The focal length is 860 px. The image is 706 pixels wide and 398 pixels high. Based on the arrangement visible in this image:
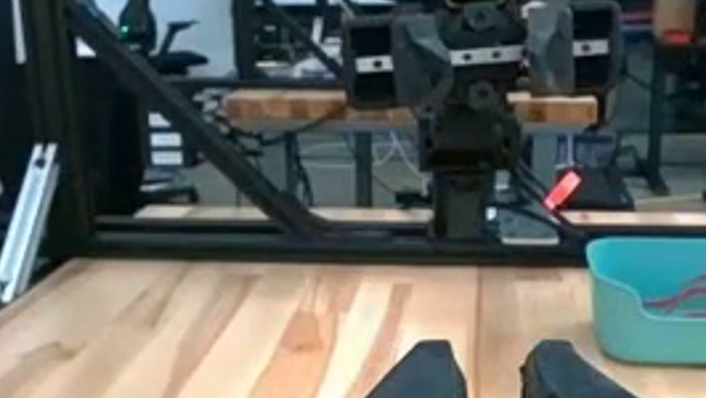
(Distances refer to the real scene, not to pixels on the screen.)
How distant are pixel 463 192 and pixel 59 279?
35.4cm

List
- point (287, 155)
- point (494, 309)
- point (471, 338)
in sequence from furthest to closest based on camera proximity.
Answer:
point (287, 155)
point (494, 309)
point (471, 338)

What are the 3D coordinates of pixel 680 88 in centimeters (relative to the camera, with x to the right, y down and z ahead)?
(156.8, -52.6, 403.7)

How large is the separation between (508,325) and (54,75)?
1.452ft

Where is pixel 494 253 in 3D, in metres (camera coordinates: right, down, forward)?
(0.127, 0.048, 0.758)

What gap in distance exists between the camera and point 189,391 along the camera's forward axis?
545mm

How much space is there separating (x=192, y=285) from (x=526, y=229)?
30.4 centimetres

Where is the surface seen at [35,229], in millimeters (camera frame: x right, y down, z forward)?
(-268, 27, 756)

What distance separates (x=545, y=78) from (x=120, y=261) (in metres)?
0.440

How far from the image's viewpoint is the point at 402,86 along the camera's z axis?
0.583 m

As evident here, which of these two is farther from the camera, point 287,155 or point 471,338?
point 287,155

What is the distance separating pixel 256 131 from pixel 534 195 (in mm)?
1196

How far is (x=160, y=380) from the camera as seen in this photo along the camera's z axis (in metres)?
0.564

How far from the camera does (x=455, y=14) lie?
0.593 m

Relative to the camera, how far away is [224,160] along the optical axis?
771mm

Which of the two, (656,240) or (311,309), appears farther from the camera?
(311,309)

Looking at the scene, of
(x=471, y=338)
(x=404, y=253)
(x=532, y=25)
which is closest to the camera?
(x=532, y=25)

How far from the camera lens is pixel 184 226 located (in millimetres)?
841

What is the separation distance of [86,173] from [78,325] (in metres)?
0.186

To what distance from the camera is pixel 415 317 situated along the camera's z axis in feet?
2.134

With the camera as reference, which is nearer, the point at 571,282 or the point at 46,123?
the point at 571,282

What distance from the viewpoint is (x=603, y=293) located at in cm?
55.6

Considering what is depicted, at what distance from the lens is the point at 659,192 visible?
12.306 feet
